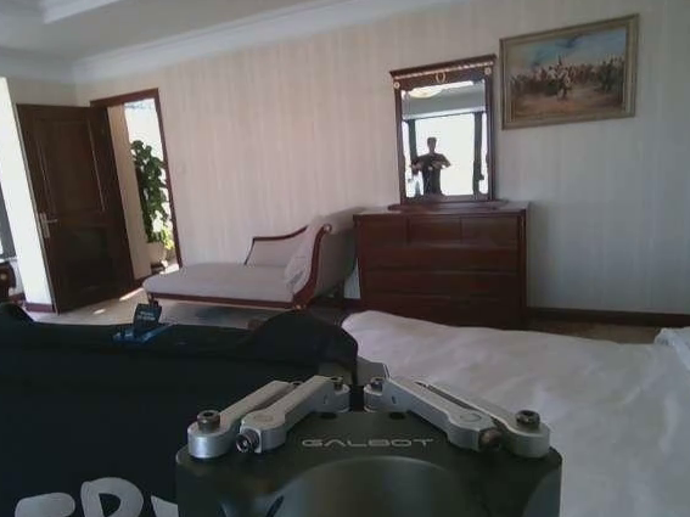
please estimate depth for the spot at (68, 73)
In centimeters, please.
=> Its depth is about 469.2 centimeters.
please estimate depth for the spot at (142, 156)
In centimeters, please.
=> Its depth is about 520.8 centimeters.
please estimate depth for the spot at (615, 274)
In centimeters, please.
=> Its depth is about 330.4 centimeters.
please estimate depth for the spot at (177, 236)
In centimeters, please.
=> Its depth is about 470.3 centimeters.
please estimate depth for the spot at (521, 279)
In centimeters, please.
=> Its depth is about 308.4 centimeters.
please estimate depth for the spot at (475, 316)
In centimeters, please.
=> Its depth is about 324.3 centimeters.
